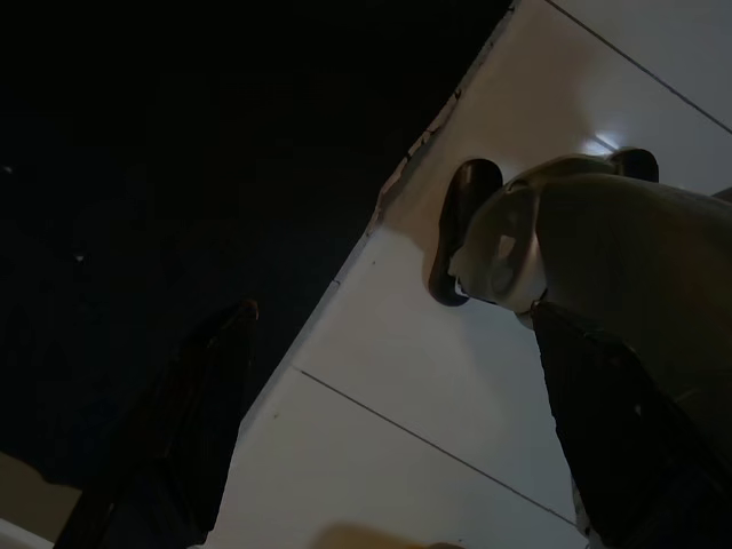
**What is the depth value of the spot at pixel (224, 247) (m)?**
0.462 m

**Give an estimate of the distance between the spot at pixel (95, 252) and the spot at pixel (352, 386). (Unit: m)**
0.340 m

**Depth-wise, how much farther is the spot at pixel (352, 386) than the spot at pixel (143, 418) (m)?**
0.537 m

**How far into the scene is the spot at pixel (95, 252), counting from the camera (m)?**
0.443 m

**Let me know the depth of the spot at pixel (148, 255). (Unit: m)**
0.451 m

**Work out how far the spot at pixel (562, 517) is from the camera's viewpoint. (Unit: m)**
0.699 m

